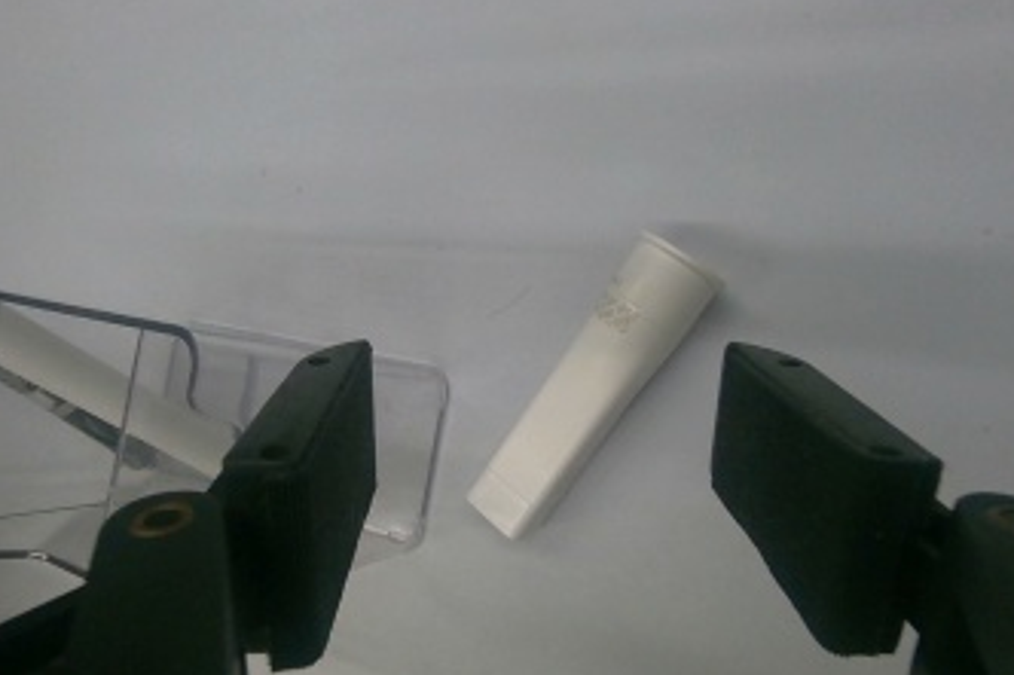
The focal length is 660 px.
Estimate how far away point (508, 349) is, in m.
0.206
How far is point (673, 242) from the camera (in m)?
0.188
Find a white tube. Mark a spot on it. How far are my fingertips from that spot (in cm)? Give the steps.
Where the fingertips would meet: pixel (525, 399), depth ≈ 11.2 cm
White tube: pixel (597, 383), depth ≈ 17.1 cm
Ahead = object depth - fingertip depth = 17.1 - 11.2 = 5.9 cm
Right of the fingertips ≈ 2.3 cm
Down from the fingertips ≈ 0.0 cm
Straight-line distance = √(ahead² + right² + down²) = √(5.9² + 2.3² + 0.0²) = 6.3 cm
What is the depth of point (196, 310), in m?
0.263
